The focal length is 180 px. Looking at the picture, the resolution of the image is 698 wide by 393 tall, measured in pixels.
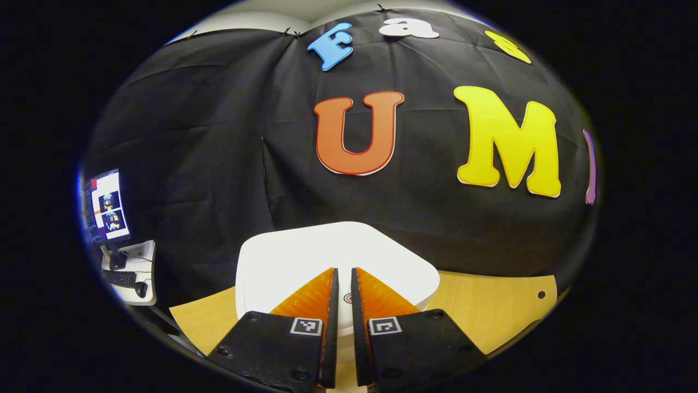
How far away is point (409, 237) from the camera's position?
20.13 inches

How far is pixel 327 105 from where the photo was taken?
0.534 meters

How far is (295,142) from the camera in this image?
2.026 ft

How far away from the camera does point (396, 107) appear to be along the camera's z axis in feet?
1.399

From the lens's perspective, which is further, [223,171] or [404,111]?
[223,171]

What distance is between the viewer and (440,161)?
1.334ft

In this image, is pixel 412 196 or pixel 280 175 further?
pixel 280 175

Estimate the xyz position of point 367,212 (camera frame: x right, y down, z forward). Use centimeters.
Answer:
(6.2, 4.0, 56.3)

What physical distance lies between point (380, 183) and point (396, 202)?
3.13 inches

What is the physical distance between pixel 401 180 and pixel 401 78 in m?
0.369

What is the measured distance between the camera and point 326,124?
55.5 centimetres

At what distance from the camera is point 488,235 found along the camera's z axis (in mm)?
376

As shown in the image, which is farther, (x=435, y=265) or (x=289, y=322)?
(x=435, y=265)

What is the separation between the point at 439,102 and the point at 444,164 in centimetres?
20.2

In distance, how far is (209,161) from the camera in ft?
1.751

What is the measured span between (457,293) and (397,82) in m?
0.756

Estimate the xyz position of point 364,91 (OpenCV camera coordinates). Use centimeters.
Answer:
(5.3, -40.6, 45.9)

